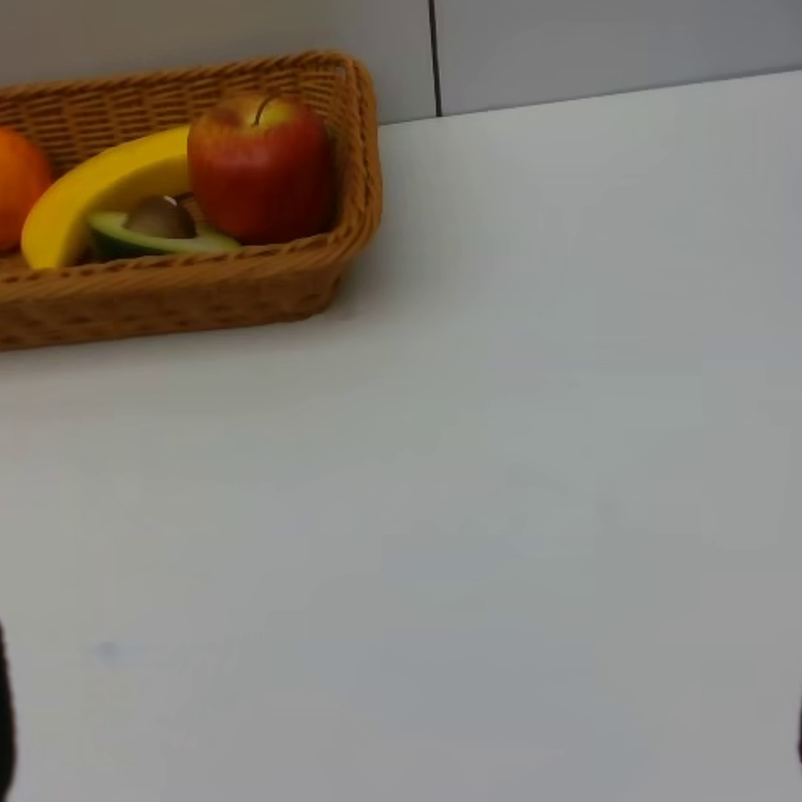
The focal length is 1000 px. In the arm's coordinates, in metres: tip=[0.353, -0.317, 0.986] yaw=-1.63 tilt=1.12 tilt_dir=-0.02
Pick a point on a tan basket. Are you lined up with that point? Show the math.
Tan basket: pixel (99, 293)
Spot straight below the gripper: below the image
Error right in the image ≈ -0.155 m
Error up in the image ≈ 0.306 m
Image right, in the arm's axes = (cos(yaw), sin(yaw)) = (cos(-1.63), sin(-1.63)) = (-0.059, -0.998)
Image up, in the arm's axes = (-sin(yaw), cos(yaw)) = (0.998, -0.059)
Move = error right × image right + error up × image up = -0.155 × (-0.059, -0.998) + 0.306 × (0.998, -0.059) = (0.315, 0.137) m
Target = tip + move = (0.353, -0.317) + (0.315, 0.137) = (0.668, -0.180) m
Length of the move = √(0.315² + 0.137²) = 0.344 m
Lined up (within 0.02 m)? 0.344 ≥ 0.02, so no
